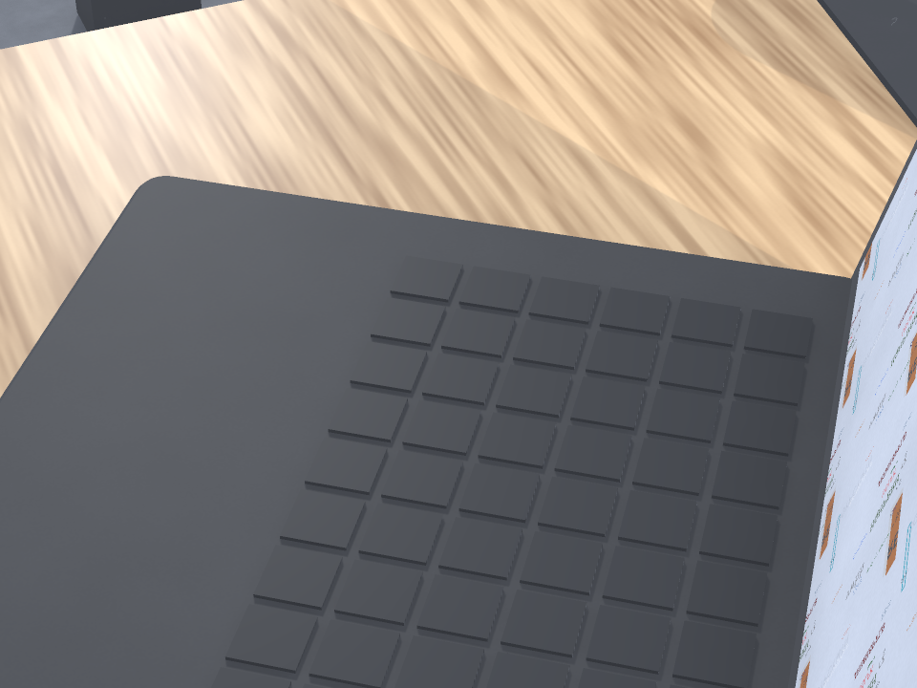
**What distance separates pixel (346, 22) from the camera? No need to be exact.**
Looks like 66 centimeters.

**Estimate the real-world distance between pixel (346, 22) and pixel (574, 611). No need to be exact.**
Roughly 29 centimeters in a straight line.

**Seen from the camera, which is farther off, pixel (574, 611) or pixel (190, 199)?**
That's pixel (190, 199).

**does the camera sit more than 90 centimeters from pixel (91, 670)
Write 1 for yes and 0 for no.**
0

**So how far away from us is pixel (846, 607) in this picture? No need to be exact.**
Pixel (846, 607) sits about 38 centimeters away.

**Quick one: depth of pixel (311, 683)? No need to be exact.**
Depth: 42 centimeters.

